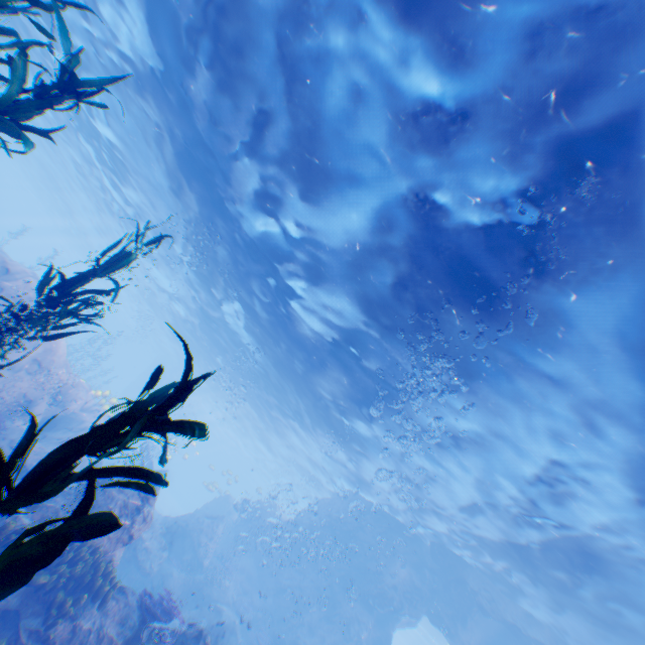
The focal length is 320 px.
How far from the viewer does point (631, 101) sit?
458 cm

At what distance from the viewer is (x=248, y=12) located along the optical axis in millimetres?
7883

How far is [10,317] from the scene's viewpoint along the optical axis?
427cm

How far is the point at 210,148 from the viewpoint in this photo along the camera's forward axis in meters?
12.2

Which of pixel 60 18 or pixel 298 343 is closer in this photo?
pixel 60 18

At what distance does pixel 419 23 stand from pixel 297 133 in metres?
4.03

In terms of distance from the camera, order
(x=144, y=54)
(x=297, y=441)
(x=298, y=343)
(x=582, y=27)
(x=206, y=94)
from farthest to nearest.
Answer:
1. (x=297, y=441)
2. (x=298, y=343)
3. (x=144, y=54)
4. (x=206, y=94)
5. (x=582, y=27)

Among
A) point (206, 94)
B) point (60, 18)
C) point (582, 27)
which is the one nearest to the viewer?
point (60, 18)

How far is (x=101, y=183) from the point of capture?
2433 centimetres

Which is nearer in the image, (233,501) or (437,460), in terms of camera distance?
(437,460)

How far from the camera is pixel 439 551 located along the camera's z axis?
734 inches

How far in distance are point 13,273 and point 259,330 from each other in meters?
10.9

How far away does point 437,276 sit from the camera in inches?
334

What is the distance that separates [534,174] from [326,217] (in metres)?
5.67

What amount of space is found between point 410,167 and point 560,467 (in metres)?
9.32

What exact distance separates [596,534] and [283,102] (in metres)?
15.6

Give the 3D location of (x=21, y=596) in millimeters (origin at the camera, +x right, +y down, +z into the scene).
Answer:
(-6224, 5661, 6672)

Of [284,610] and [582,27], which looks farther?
[284,610]

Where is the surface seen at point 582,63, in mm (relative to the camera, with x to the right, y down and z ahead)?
(3778, -3764, 4695)

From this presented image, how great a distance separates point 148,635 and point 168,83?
16.8m

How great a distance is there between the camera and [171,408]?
221 cm

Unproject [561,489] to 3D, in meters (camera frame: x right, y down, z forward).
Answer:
(7.26, 5.06, 9.78)

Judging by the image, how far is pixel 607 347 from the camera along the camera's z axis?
261 inches
